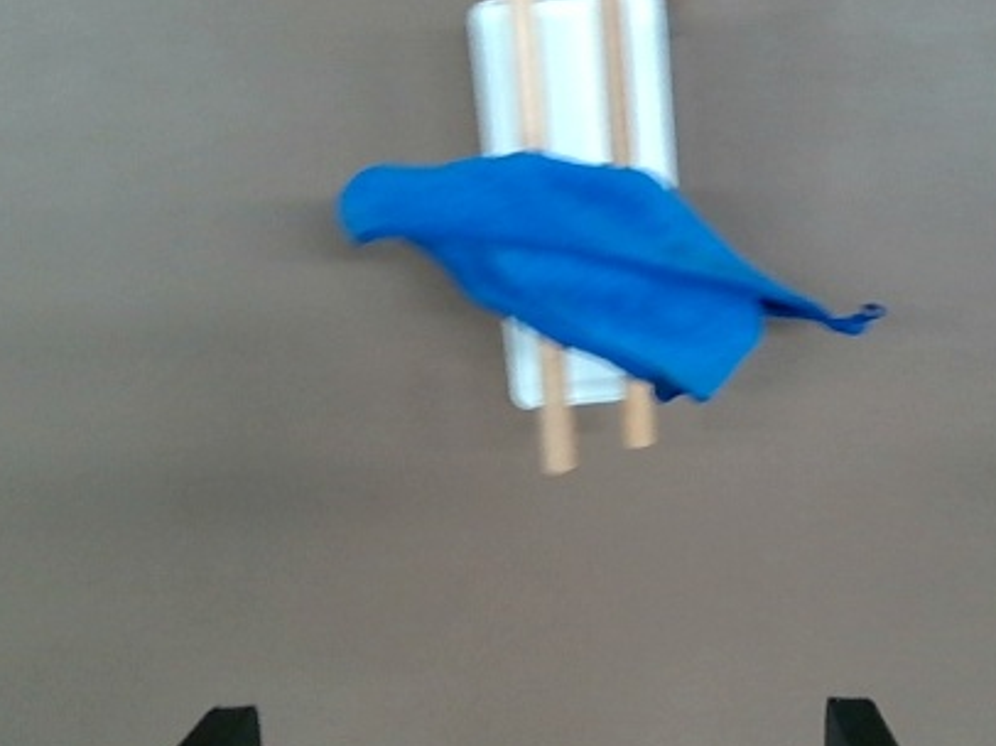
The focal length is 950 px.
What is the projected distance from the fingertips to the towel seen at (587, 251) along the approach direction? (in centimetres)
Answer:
26.5 cm ahead.
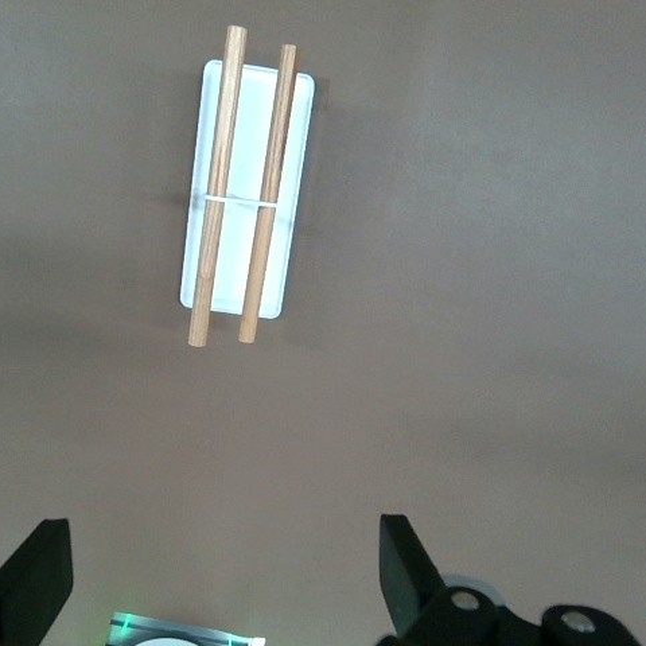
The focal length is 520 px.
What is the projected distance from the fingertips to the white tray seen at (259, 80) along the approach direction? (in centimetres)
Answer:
35.3 cm ahead.
